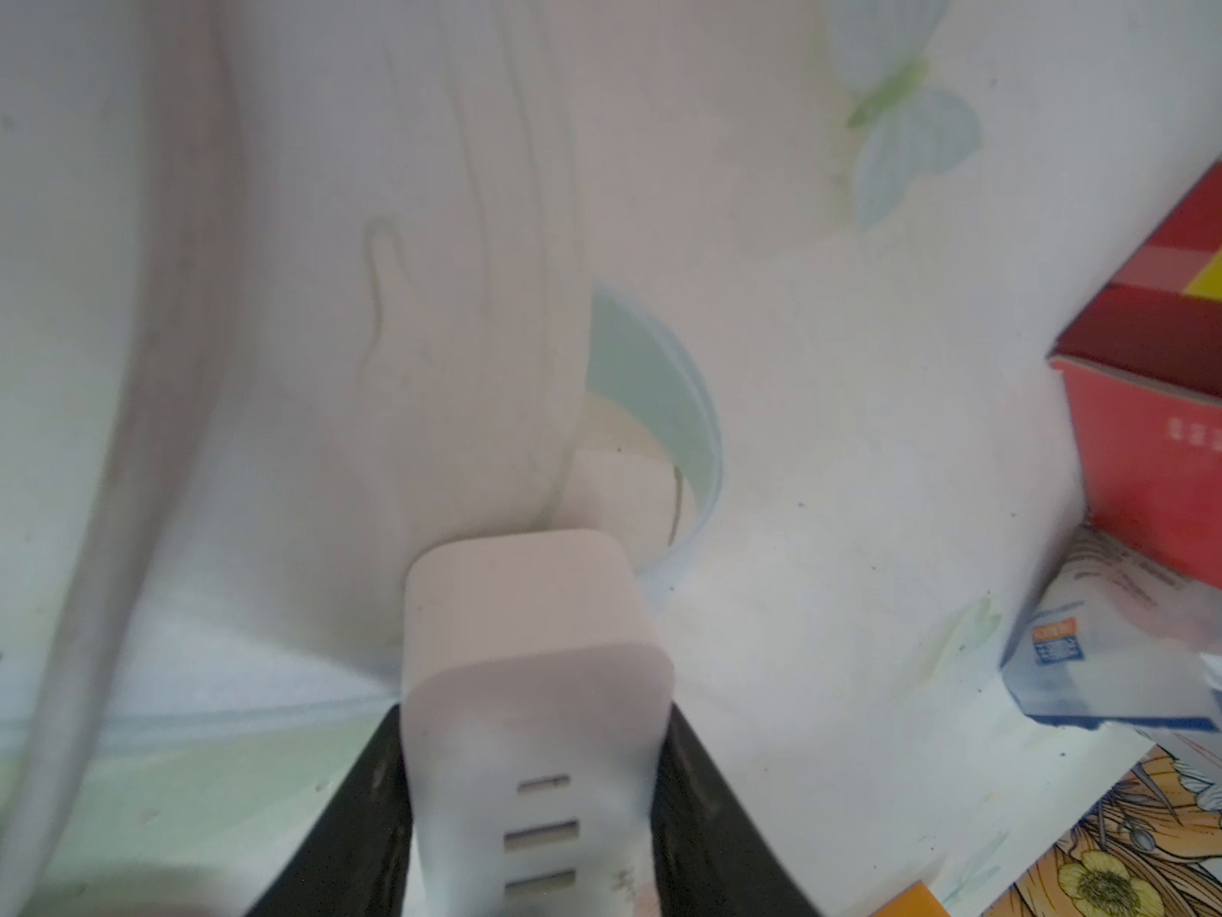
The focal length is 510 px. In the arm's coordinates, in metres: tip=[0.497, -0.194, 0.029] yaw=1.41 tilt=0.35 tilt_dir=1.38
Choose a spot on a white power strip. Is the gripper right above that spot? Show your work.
White power strip: at (523, 610)
Spot straight below the gripper: (536, 734)
Gap right in the picture ≈ -0.003 m
Gap up in the picture ≈ 0.034 m
Picture right, in the arm's axes = (cos(yaw), sin(yaw)) = (cos(1.41), sin(1.41)) = (0.160, 0.987)
Picture up, in the arm's axes = (-sin(yaw), cos(yaw)) = (-0.987, 0.160)
Move = gap right × picture right + gap up × picture up = -0.003 × (0.160, 0.987) + 0.034 × (-0.987, 0.160) = (-0.034, 0.002) m
Goal = tip + move = (0.497, -0.194) + (-0.034, 0.002) = (0.463, -0.192) m
Length of the move = √((-0.034)² + 0.002²) = 0.034 m
Lined up (within 0.02 m)? 0.034 ≥ 0.02, so no
